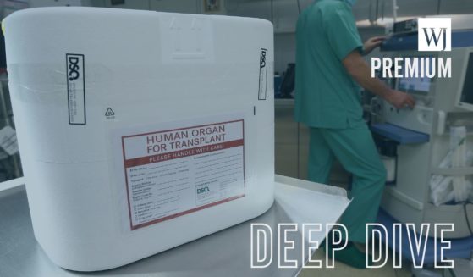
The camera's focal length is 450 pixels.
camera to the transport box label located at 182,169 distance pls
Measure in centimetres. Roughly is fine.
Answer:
78 centimetres.
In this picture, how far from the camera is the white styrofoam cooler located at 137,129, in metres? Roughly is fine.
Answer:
0.74 metres.
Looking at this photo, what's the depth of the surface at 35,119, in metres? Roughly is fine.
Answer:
0.72 metres.
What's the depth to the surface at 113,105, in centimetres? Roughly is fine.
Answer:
72 centimetres.
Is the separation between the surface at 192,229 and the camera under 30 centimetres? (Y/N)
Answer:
N.
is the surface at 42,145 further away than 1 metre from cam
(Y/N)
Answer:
N.
